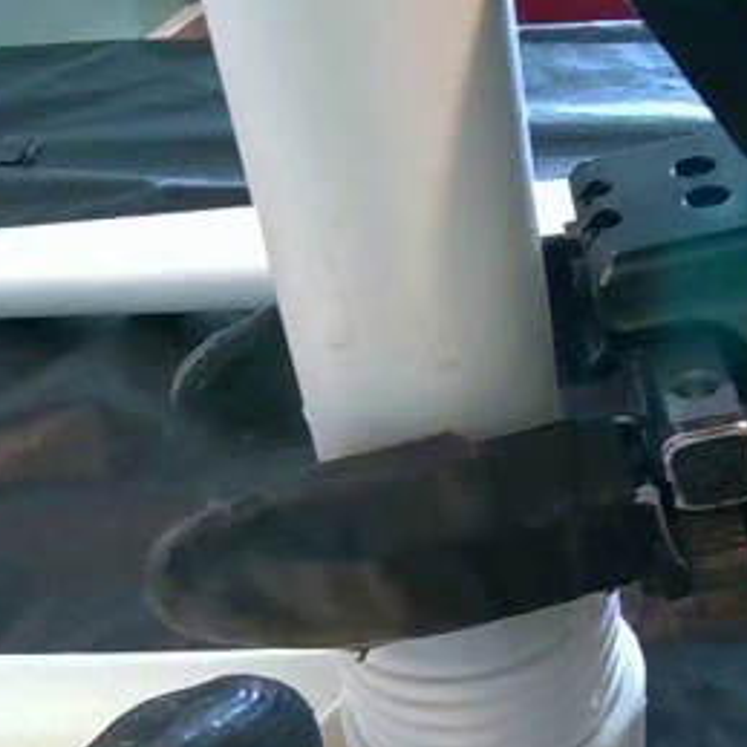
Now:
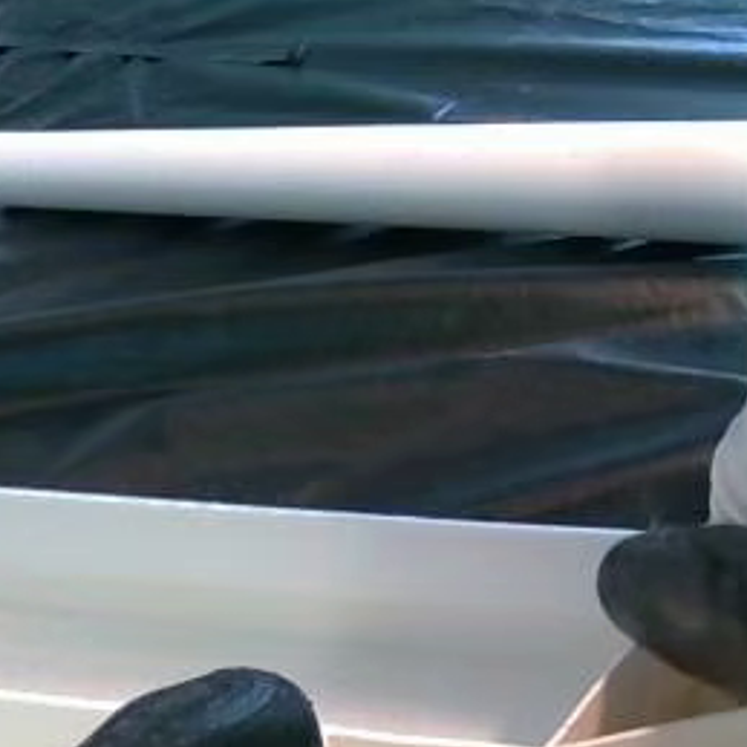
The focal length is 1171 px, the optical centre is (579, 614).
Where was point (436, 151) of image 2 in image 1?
[156, 240]
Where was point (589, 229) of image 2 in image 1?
hidden
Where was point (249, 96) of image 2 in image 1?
out of view
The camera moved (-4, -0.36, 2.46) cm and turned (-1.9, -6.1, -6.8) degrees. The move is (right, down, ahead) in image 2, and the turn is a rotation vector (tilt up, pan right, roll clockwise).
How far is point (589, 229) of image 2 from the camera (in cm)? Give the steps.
Same point in image 1: hidden, so can't triangulate
Depth ≈ 38.7 cm
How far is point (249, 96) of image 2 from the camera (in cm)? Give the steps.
Same point in image 1: out of view, so can't triangulate
Depth ≈ 49.1 cm
